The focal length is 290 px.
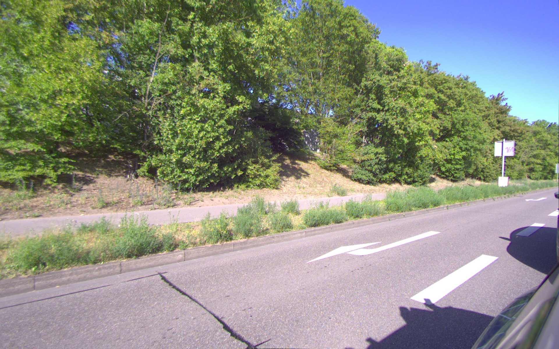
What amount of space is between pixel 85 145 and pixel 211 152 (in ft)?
13.6

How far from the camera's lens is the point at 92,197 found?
8.50m

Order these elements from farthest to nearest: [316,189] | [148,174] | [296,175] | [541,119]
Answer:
[541,119]
[296,175]
[316,189]
[148,174]

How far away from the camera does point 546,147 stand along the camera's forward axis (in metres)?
55.7

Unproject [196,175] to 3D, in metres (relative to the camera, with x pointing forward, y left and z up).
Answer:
(10.38, 2.86, -0.14)

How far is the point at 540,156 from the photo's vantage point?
5890cm

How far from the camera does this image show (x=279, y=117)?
16708 mm

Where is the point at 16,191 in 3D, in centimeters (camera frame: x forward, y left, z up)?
(792, 711, -53)

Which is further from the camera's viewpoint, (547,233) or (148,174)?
(148,174)

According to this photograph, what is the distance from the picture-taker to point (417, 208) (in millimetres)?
10980

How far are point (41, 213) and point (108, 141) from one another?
3.49m

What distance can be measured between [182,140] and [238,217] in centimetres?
371

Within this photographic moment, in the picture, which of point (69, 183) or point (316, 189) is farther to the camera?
point (316, 189)

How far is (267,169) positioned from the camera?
43.3 feet

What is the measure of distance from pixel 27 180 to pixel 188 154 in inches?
179

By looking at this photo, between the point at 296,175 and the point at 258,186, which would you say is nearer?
the point at 258,186

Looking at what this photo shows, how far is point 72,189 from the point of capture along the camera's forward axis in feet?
28.5

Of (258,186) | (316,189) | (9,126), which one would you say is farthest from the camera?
(316,189)

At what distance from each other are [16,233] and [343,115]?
2064cm

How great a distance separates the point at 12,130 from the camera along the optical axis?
8.02 metres

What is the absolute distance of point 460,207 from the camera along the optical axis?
43.0 ft

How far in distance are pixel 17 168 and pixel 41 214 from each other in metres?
1.86

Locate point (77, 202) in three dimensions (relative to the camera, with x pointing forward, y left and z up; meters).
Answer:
(8.14, 5.57, -0.84)
